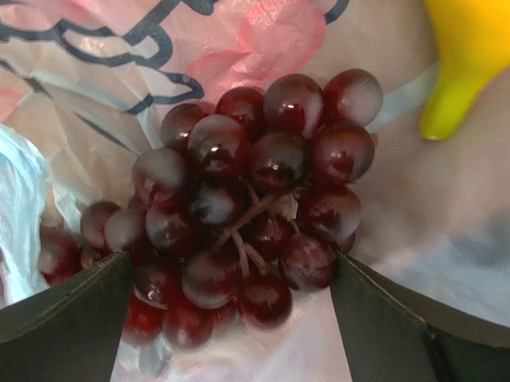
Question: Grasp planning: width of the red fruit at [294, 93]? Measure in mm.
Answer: 19 mm.

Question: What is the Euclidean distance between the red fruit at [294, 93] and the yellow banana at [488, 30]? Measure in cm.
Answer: 5.7 cm.

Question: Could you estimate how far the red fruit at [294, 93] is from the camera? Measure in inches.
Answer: 4.8 in.

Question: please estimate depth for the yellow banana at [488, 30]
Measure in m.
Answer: 0.110 m.

